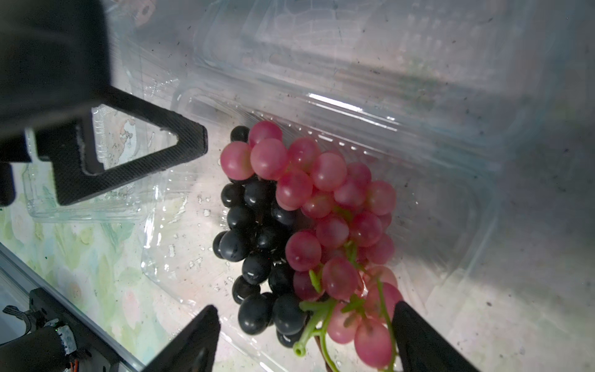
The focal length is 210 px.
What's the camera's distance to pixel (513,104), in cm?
The camera is separated from pixel (513,104) by 11.4 cm.
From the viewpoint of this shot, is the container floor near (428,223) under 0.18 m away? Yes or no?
Yes
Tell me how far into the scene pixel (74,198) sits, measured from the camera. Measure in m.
Along the camera's viewing axis, pixel (74,198) is 0.105 m out.
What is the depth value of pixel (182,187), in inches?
The z-distance from the camera to pixel (182,187) is 8.0 in.
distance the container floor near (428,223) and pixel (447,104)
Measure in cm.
The actual distance between the container floor near (428,223) and pixel (447,104) is close to 6.8 cm.
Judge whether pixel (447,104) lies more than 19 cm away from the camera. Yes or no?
No
